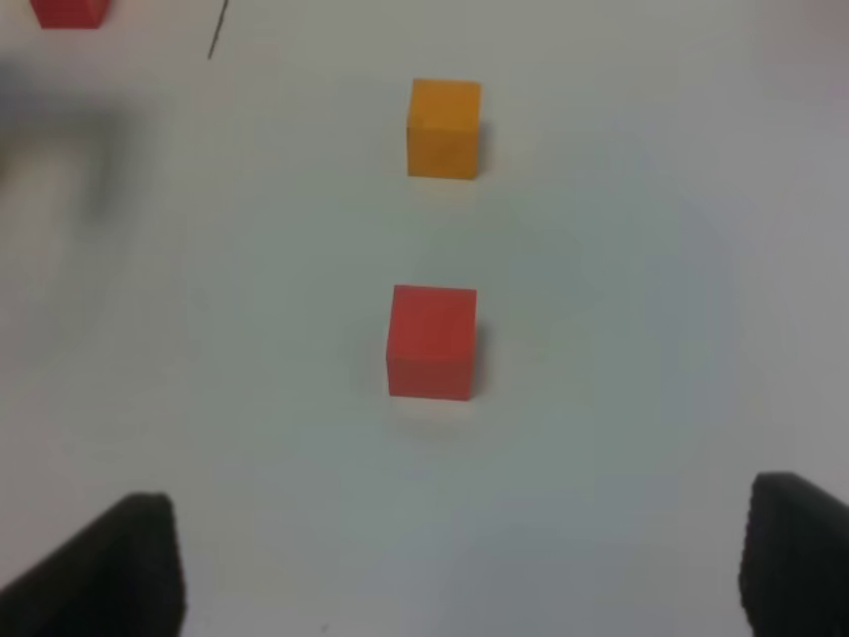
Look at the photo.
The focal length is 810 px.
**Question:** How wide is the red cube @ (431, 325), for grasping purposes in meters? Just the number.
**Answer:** 0.040

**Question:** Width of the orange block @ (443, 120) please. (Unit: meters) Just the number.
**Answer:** 0.040

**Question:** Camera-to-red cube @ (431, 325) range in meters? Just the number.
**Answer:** 0.372

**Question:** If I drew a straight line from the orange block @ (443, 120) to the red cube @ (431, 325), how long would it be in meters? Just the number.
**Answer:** 0.141

